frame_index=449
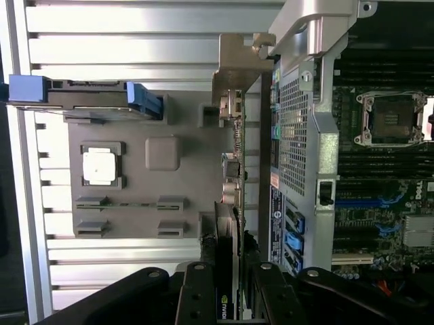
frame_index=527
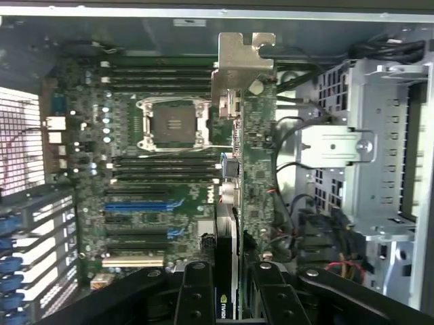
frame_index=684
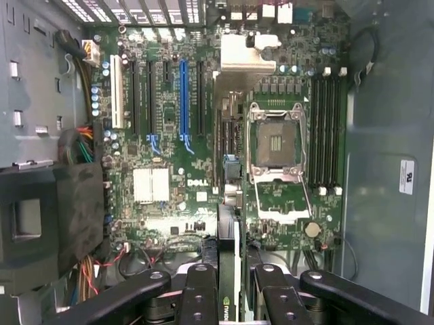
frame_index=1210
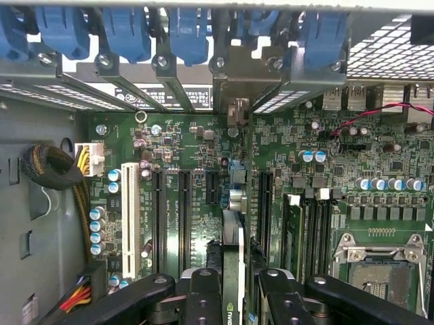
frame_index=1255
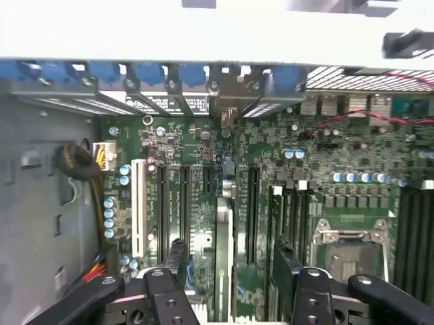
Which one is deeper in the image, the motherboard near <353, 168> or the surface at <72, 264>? the motherboard near <353, 168>
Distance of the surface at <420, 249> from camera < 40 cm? yes
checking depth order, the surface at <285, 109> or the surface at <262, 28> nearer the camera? the surface at <262, 28>
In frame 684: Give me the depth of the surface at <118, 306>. 8.0 cm
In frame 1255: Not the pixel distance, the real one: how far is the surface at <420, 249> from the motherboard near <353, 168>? 10.4 cm
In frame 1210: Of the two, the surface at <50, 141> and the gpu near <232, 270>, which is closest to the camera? the gpu near <232, 270>
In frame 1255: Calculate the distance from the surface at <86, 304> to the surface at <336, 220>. 22.7 cm
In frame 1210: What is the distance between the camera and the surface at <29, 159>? 14.1 cm
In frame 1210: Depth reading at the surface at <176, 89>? 11.9 cm
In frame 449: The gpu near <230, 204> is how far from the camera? 15.9 cm
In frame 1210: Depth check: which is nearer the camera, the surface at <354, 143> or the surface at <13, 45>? the surface at <13, 45>
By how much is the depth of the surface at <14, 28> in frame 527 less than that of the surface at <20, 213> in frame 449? 14.1 cm
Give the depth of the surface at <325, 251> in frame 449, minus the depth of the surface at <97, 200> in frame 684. -7.9 cm
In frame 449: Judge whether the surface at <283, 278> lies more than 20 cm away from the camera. no
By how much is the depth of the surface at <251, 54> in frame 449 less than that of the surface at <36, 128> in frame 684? 12.5 cm
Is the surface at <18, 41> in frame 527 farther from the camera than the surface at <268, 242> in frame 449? no
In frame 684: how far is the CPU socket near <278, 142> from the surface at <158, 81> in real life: 16.8 cm
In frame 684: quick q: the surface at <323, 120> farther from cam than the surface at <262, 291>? yes
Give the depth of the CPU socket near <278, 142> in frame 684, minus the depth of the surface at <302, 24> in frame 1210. 25.4 cm
